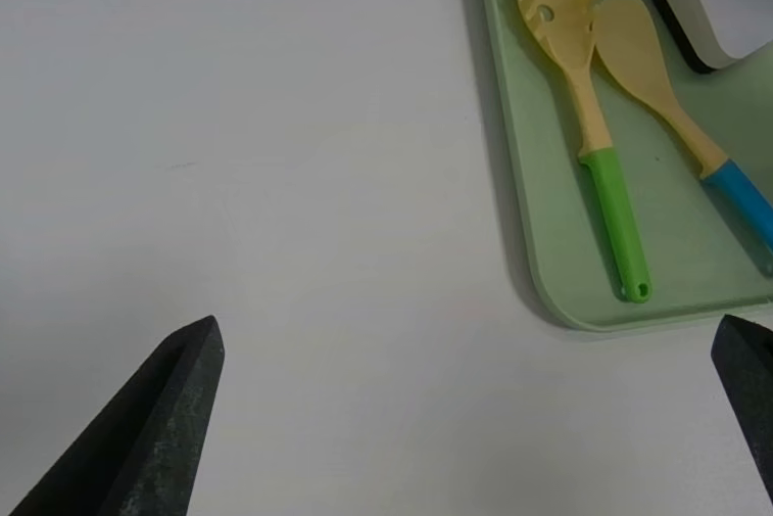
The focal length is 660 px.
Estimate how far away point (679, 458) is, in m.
0.333
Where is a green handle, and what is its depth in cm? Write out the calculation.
Location: (599, 159)
Edge pixels: (595, 150), (645, 300)
Size in pixels = sqrt((645 - 595)**2 + (300 - 150)**2) = 158 px
True size ~ 7.7 cm
Distance = focal length * true size / size in pixels = 660 * 7.7 / 158 = 32.2 cm
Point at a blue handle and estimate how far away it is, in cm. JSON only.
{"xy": [726, 180], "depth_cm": 34.0}
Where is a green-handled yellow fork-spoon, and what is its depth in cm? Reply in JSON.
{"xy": [567, 52], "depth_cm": 31.8}
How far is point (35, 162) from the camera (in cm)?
26.1
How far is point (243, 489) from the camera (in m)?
0.272
